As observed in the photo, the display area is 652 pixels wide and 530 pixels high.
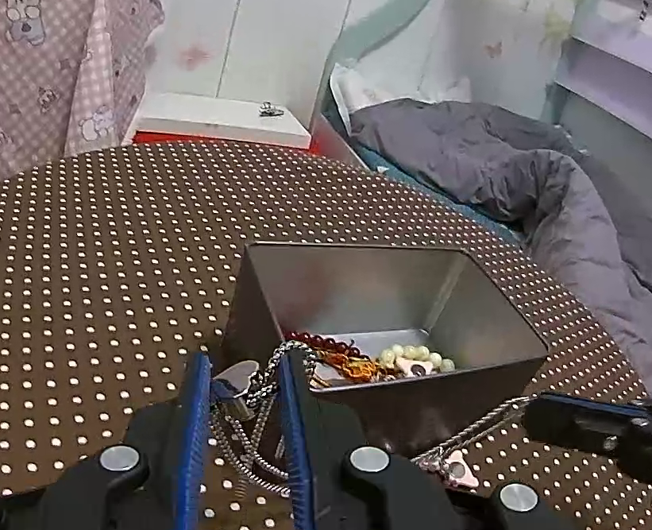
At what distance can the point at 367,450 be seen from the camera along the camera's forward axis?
82 mm

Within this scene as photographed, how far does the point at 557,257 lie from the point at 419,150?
0.594 m

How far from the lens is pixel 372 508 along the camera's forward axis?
72mm

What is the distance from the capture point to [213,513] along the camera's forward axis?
7.09 inches

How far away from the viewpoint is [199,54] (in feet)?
5.058

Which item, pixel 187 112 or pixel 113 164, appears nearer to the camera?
pixel 113 164

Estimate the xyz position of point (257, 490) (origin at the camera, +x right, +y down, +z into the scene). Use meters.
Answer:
(-0.027, 0.098, 0.196)

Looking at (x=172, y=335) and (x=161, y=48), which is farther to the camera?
(x=161, y=48)

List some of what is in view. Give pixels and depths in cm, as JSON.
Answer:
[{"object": "grey duvet", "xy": [558, 183], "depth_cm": 108.6}, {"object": "pink checked cloth", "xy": [12, 63], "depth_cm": 75.1}]

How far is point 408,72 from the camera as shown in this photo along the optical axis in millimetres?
1804

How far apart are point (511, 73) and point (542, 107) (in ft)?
0.911

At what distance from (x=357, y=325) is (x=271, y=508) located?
0.438 ft

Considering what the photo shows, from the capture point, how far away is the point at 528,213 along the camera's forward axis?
1.245 meters

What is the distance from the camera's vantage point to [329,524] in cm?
6.8

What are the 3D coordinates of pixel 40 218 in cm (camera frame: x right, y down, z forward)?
(-19.7, -3.2, 30.0)

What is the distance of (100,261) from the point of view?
0.287m

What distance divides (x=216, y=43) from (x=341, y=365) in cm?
155.3

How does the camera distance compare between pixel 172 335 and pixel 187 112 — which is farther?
pixel 187 112
